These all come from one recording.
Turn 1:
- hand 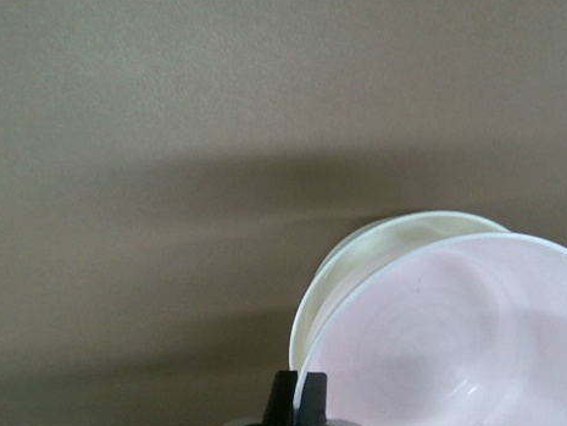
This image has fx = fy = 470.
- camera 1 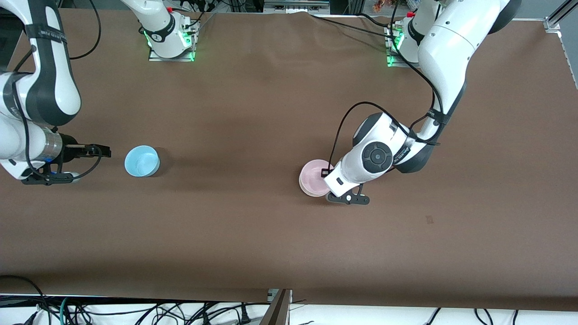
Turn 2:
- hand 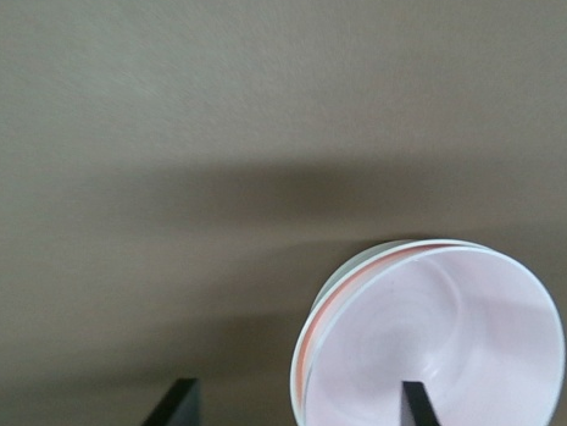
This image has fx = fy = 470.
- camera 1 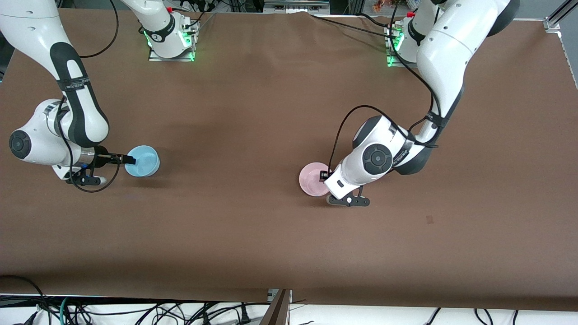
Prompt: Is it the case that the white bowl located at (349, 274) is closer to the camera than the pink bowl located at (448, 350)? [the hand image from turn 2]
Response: Yes

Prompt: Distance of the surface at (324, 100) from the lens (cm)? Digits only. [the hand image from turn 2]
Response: 21.7

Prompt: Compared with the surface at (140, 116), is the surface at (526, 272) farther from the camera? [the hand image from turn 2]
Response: No

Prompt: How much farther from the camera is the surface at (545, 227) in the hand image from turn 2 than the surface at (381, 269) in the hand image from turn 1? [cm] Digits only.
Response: 8.4

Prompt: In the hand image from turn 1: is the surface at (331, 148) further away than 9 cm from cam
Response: Yes

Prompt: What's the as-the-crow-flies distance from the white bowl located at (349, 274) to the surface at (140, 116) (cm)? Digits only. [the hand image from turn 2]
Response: 11.4

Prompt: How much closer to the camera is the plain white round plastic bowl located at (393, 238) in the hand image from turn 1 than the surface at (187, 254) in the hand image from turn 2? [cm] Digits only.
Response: 3.8

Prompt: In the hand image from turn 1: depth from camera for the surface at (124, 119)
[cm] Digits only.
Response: 21.4

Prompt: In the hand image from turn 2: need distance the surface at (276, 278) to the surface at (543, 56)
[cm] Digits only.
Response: 17.0

